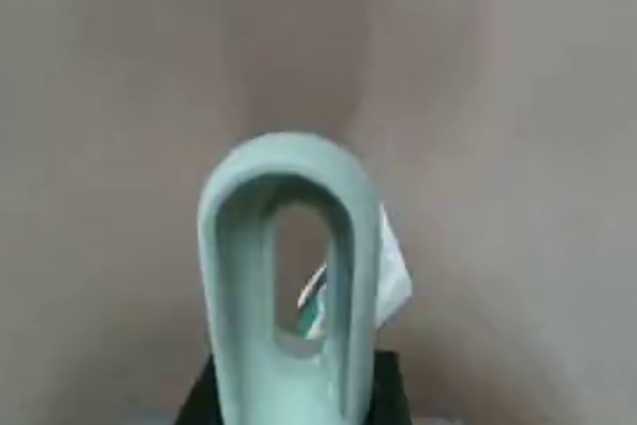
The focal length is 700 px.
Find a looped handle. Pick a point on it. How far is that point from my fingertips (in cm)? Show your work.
Where the fingertips would meet: pixel (307, 388), depth ≈ 15.6 cm
Looped handle: pixel (295, 399), depth ≈ 15.4 cm
Forward = object depth - fingertip depth = 15.4 - 15.6 = -0.2 cm
Right of the fingertips ≈ -0.3 cm
Down from the fingertips ≈ 0.2 cm
Distance = √(forward² + right² + down²) = √((-0.2)² + (-0.3)² + 0.2²) = 0.4 cm
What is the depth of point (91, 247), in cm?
26.5
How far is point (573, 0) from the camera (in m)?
0.225
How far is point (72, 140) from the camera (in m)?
0.256
